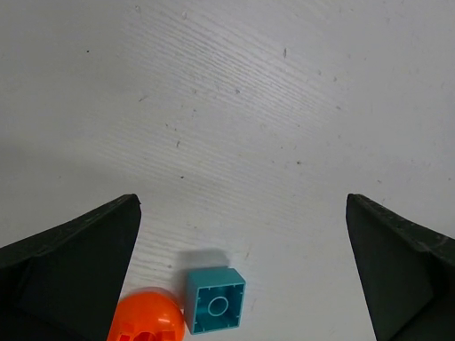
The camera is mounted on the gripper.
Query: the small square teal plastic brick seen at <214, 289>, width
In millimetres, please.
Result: I'd estimate 35 mm.
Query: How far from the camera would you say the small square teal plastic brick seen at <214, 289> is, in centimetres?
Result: Around 22 cm.
